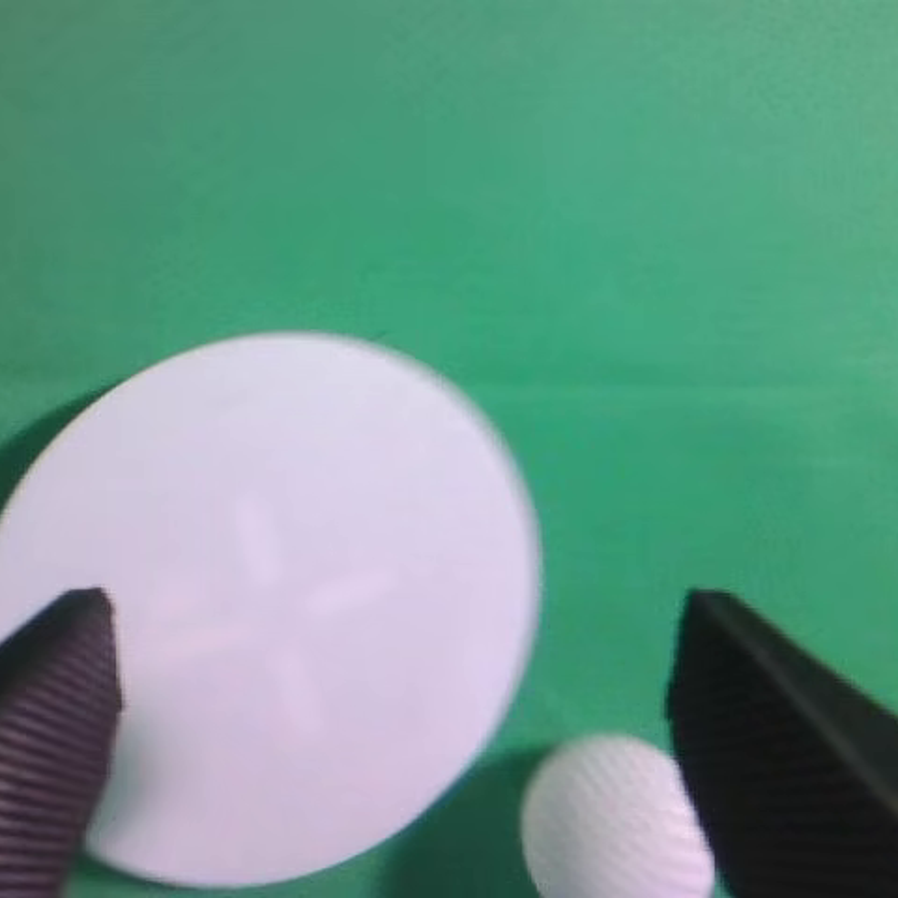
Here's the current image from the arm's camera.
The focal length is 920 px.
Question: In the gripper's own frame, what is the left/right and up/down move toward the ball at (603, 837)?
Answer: right: 1.8 in and down: 3.4 in

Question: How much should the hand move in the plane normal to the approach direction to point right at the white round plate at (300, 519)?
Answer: left: 0.8 in and down: 0.8 in

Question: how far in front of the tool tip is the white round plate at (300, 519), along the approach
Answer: about 3.1 in

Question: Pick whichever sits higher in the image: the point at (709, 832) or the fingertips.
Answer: the fingertips

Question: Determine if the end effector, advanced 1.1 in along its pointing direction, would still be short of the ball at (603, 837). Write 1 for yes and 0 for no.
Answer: 1

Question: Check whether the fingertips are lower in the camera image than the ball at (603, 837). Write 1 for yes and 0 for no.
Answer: 0

